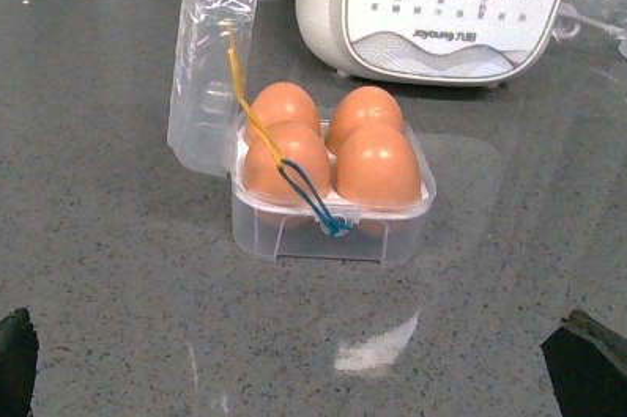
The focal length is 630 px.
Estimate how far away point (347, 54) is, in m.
0.47
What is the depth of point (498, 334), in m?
0.28
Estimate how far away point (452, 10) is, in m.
0.44
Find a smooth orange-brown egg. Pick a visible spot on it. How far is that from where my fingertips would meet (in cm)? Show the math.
Where the fingertips would meet: pixel (290, 334), depth: about 10.2 cm
Smooth orange-brown egg: pixel (367, 104), depth: about 33.4 cm
Forward = object depth - fingertip depth = 33.4 - 10.2 = 23.2 cm
Right of the fingertips: about 6.1 cm
Down from the fingertips: about -7.3 cm
Straight-line distance = sqrt(forward^2 + right^2 + down^2) = sqrt(23.2^2 + 6.1^2 + (-7.3)^2) = 25.1 cm
